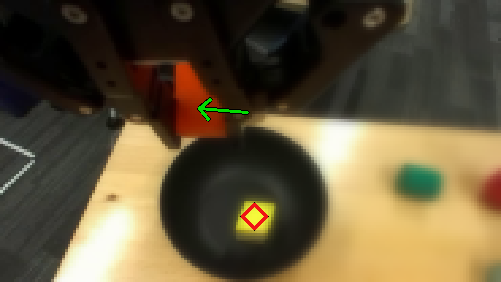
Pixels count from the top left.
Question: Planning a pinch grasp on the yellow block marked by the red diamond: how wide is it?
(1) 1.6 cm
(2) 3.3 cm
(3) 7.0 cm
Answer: (2)

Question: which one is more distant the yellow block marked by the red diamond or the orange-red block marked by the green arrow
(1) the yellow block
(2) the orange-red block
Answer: (1)

